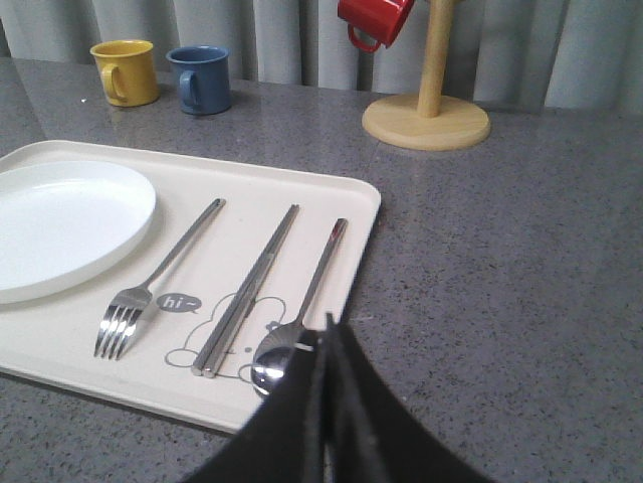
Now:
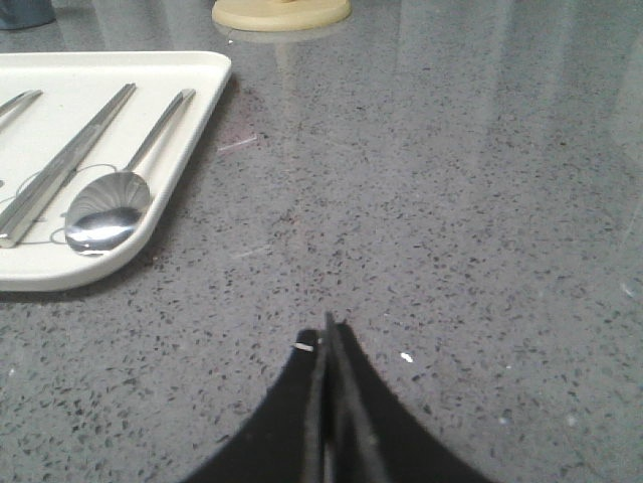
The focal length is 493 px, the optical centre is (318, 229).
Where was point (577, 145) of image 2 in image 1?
out of view
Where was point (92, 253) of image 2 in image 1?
hidden
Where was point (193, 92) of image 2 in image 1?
[347, 223]
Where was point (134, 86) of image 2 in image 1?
[298, 207]
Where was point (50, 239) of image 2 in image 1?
[238, 375]
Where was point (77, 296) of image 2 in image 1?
hidden
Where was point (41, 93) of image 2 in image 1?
[225, 203]
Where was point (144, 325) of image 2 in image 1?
out of view
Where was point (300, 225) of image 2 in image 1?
[434, 405]
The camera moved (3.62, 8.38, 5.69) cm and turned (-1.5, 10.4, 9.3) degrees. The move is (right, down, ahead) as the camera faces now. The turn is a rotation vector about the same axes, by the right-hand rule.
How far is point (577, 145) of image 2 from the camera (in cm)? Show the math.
Match in image 1: out of view, so can't triangulate
Estimated depth ≈ 28.2 cm
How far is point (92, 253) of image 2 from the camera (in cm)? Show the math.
Match in image 1: hidden, so can't triangulate
Estimated depth ≈ 21.3 cm
